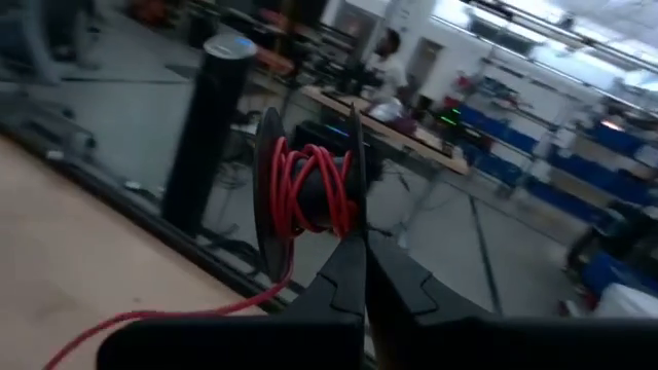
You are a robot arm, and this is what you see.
Relative to the camera, point column 74, row 94 sits at a depth of 260 cm.
Going straight from point column 366, row 124 to point column 158, row 217 covers 188 cm.
Along the depth axis, point column 447, row 132 lies beyond point column 24, row 59 by 100 cm.
The distance from the camera to point column 457, row 146 is 253 cm.
Point column 158, row 217 lies at roughly 49 cm from the camera.
From where the picture was taken, point column 366, row 124 is about 225 cm away.
Point column 361, row 105 appears at a camera distance of 248 cm.
Measured in 3D, the distance from point column 24, row 59 to point column 447, row 132 is 252 cm.
